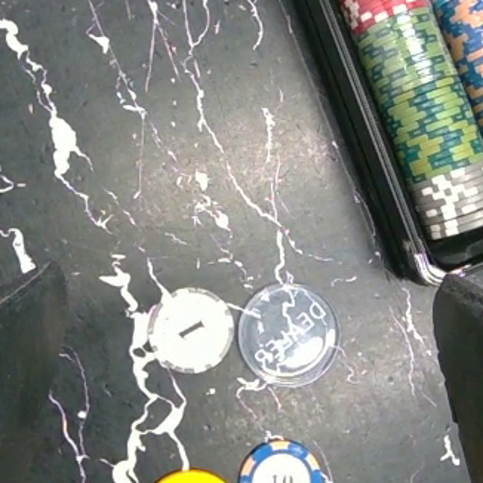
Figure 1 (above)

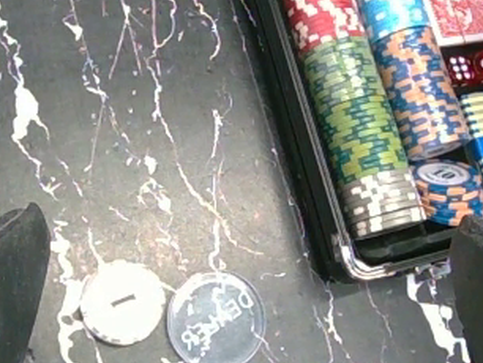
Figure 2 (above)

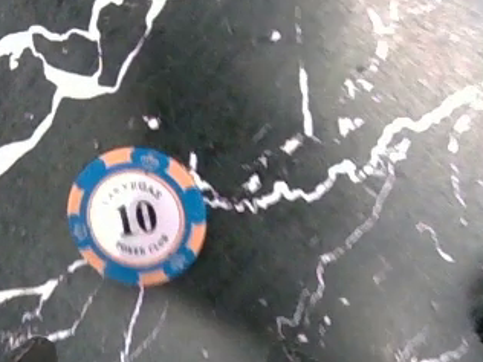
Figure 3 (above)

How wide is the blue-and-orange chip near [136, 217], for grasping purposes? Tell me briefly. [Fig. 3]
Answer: About 1.6 inches across.
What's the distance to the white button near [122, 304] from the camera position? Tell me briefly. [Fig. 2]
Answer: Approximately 12.8 inches.
